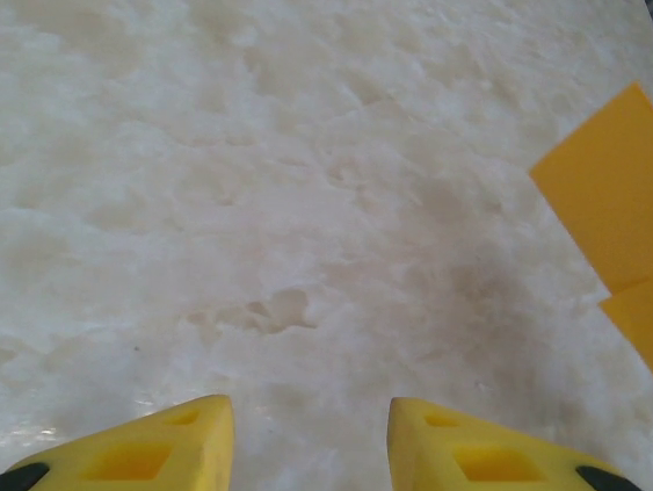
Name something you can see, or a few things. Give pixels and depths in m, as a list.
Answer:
- paper plane [626, 202]: 0.277 m

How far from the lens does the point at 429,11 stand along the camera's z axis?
0.442 metres

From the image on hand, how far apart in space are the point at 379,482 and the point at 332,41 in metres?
0.326

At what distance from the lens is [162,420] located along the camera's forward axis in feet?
0.255

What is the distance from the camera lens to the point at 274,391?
0.869 ft

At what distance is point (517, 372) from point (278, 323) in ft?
0.637

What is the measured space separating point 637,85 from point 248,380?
0.272 meters

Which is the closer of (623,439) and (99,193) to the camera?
(99,193)

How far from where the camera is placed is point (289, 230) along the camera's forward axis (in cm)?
30.2

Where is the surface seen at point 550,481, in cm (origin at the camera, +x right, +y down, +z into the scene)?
(3.0, 3.2, 6.2)

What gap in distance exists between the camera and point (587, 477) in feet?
0.206

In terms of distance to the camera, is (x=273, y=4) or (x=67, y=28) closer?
(x=67, y=28)

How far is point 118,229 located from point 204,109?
0.102 m

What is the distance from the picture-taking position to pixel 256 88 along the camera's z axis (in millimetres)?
327

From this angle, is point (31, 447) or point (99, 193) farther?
point (99, 193)

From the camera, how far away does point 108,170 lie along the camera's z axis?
0.263 m

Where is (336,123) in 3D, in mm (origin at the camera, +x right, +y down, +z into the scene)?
(8, -92, 349)

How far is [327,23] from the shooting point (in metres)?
0.378
